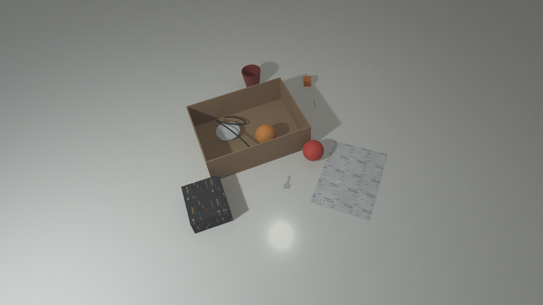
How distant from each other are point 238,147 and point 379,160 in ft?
1.772

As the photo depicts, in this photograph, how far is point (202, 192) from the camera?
1.283 m

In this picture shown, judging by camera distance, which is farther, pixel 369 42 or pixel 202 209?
pixel 369 42

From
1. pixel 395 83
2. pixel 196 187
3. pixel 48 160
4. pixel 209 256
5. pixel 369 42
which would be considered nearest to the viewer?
pixel 209 256

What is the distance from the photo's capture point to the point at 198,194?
1.279 metres

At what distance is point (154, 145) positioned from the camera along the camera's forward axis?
59.81 inches

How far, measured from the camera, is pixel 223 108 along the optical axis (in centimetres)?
154.8

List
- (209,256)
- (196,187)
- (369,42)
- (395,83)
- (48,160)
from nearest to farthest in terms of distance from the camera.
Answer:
1. (209,256)
2. (196,187)
3. (48,160)
4. (395,83)
5. (369,42)

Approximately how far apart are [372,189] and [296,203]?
27.3 cm

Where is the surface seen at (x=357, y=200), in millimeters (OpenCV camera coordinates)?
(301, 168, 1306)

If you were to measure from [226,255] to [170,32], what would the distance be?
1.301 metres

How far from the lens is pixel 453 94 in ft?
5.210

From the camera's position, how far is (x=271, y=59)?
1.808m

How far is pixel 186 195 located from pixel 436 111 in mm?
1047

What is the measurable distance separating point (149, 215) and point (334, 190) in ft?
2.162

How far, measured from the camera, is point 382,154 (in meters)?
1.422

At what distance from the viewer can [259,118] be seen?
5.147 feet

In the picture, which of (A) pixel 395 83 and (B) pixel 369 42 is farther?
(B) pixel 369 42

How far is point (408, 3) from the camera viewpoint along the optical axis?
6.636 feet

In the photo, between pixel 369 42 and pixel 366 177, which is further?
pixel 369 42

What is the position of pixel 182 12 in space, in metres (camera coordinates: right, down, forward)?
(-0.498, -0.788, 2.107)

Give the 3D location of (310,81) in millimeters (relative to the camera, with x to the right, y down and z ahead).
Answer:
(172, -313, 1651)

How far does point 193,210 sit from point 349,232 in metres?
0.521
